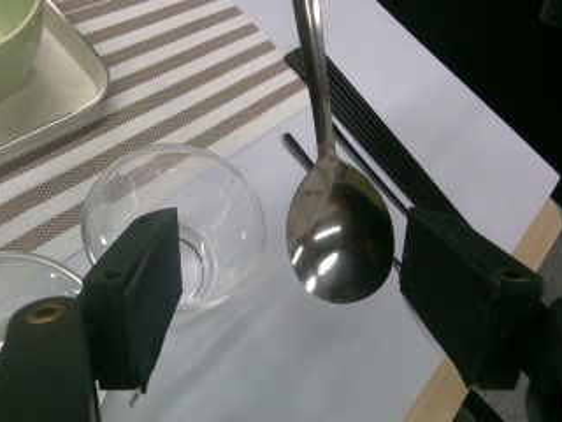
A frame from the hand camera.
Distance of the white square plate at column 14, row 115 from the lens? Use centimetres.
Approximately 22.6 cm
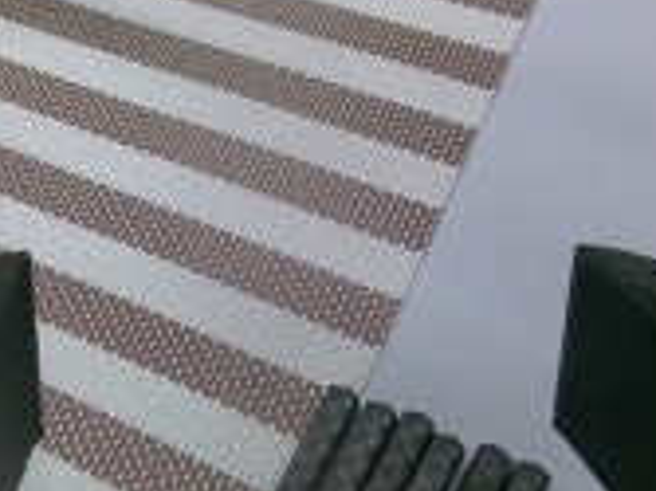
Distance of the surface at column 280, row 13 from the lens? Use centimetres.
Approximately 21.0 cm
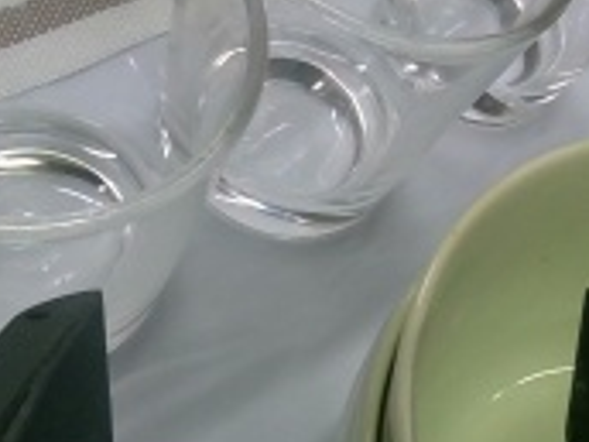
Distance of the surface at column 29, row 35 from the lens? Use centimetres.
Approximately 20.5 cm
